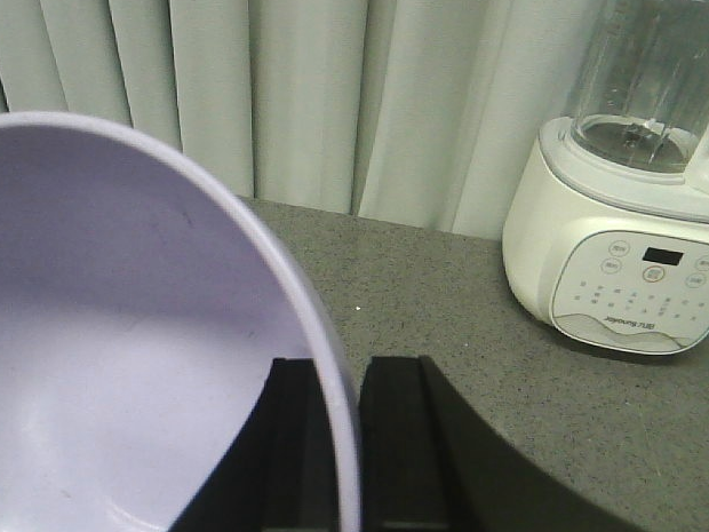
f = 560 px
Question: Camera-to-lavender bowl located at (124, 336) range? In centimeters, please. Round it. Just the number.
Answer: 16

Question: Looking at this photo, what's the depth of pixel (241, 356)? In centimeters, please. Round it. Just the number.
Answer: 15

Question: Relative to the camera, is pixel (667, 468) farther off than pixel (480, 264)?
Answer: no

Question: Give me the range from the camera to pixel (498, 15). In centimeters, please. Round it. Just the number.
Answer: 60

Question: Farther one, pixel (194, 399) or pixel (510, 264)?
Answer: pixel (510, 264)

Question: i need the depth for pixel (533, 483)
In centimeters, please. Round it. Just the number.
Answer: 7

